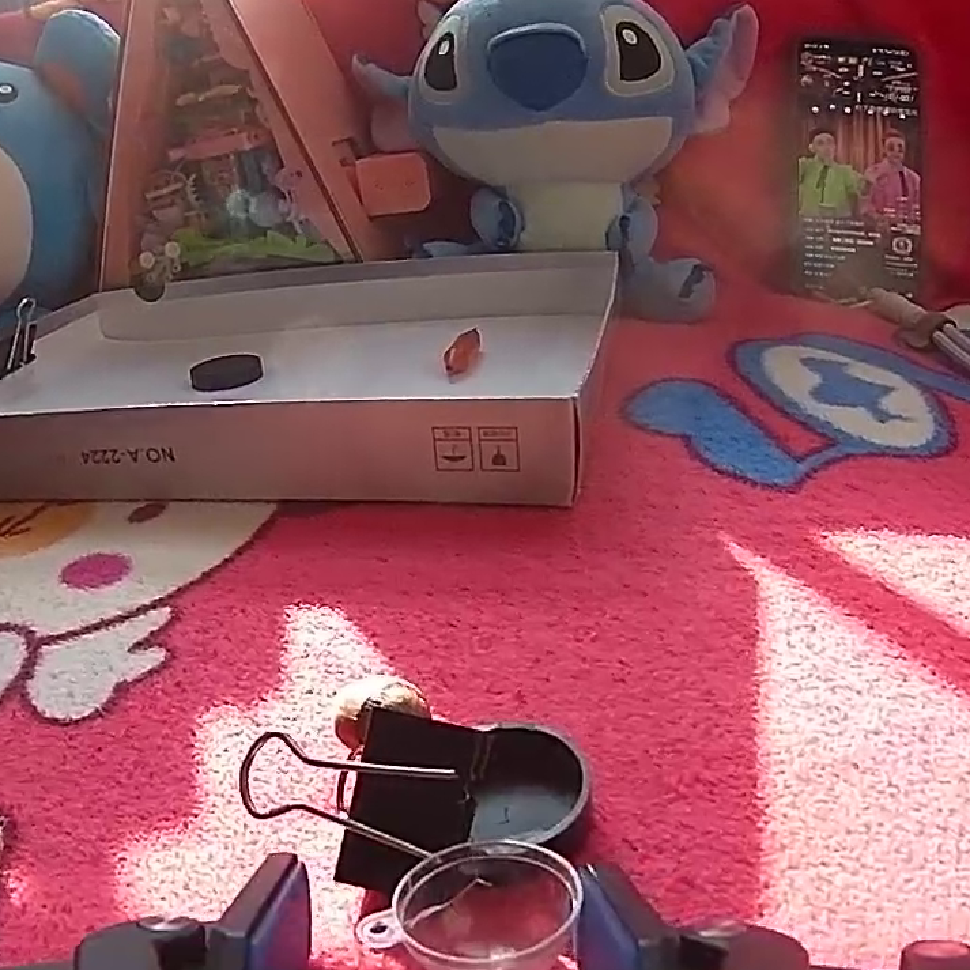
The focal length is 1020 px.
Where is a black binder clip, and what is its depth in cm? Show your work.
Location: (423, 785)
Endpoints: (398, 711), (429, 855)
Size in pixels = √((429 − 398)² + (855 − 711)²) = 147 px
Physical size ≈ 2.6 cm
Depth = focal length × physical size ÷ size in pixels = 1020 × 2.6 ÷ 147 = 18.0 cm
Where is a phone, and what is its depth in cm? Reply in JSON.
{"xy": [855, 140], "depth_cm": 48.3}
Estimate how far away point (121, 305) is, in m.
0.534
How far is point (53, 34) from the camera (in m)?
0.490
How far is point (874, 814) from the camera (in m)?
0.177
